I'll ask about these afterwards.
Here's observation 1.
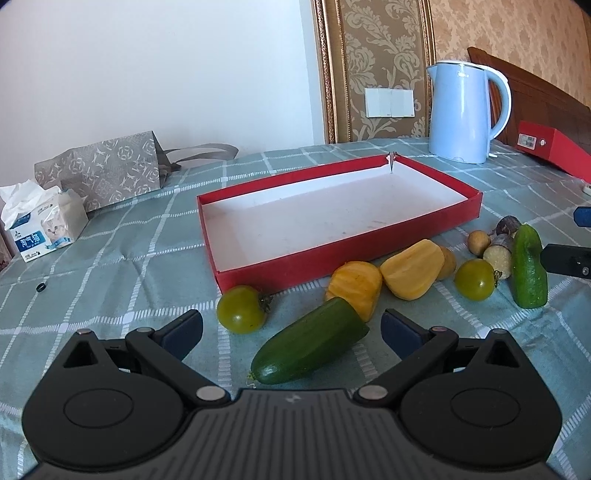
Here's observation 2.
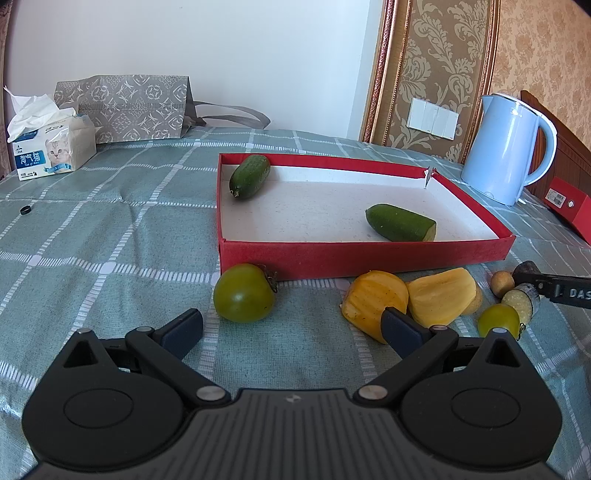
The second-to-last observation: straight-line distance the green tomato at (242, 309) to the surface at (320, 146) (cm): 57
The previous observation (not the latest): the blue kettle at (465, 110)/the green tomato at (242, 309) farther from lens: blue kettle
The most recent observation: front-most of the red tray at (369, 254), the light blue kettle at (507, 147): red tray
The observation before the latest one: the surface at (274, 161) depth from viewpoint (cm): 56
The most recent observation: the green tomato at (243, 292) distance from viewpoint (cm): 15
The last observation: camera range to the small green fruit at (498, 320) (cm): 15
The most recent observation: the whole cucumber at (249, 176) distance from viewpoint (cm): 27
